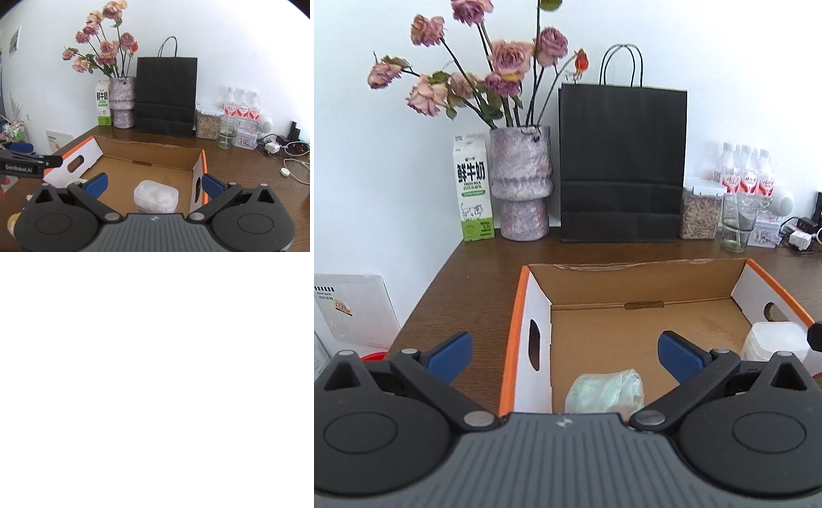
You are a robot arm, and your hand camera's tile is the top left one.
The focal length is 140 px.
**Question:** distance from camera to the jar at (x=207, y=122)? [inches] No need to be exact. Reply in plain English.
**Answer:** The jar at (x=207, y=122) is at a depth of 21 inches.

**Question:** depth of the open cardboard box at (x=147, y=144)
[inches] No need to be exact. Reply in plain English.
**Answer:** The distance from the camera to the open cardboard box at (x=147, y=144) is 15 inches.

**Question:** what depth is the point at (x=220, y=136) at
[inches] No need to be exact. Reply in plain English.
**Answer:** Looking through the camera, the point at (x=220, y=136) is about 20 inches away.

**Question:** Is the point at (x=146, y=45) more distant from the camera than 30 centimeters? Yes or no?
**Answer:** yes

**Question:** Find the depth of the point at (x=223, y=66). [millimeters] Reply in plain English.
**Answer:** The camera is separated from the point at (x=223, y=66) by 523 millimeters.

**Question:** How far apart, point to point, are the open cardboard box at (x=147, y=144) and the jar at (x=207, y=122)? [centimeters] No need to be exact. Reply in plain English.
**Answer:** The distance of the open cardboard box at (x=147, y=144) from the jar at (x=207, y=122) is about 29 centimeters.

